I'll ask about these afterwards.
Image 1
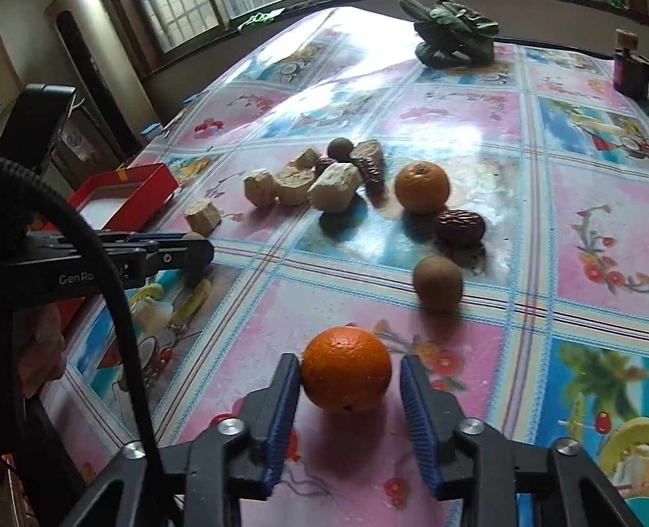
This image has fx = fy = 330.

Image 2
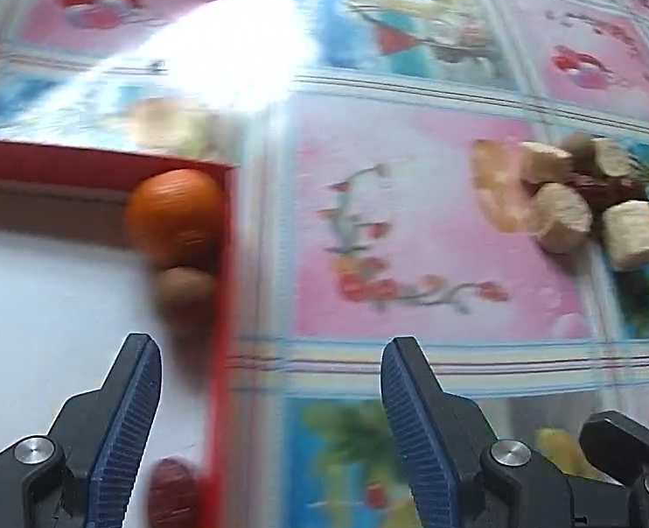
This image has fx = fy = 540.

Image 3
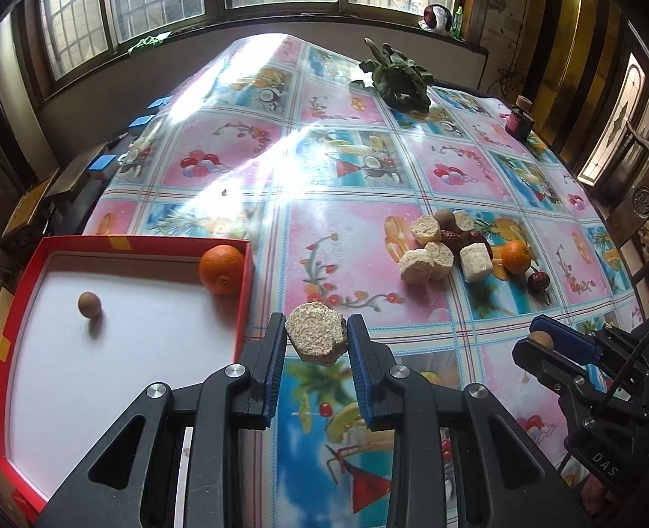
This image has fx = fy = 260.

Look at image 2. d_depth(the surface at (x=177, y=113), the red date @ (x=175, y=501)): 3.9in
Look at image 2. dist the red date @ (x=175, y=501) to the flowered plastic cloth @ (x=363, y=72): 8.7in
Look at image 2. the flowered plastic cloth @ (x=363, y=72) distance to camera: 10.6in
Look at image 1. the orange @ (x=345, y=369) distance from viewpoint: 4.2in
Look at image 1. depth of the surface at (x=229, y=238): 9.0in
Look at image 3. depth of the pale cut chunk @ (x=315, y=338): 4.3in
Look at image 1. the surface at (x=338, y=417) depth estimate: 4.9in
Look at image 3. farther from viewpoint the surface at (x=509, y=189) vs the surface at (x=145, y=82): The surface at (x=145, y=82)
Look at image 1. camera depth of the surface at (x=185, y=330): 7.2in
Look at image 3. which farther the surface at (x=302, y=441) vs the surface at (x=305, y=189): The surface at (x=305, y=189)
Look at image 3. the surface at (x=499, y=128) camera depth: 16.0in
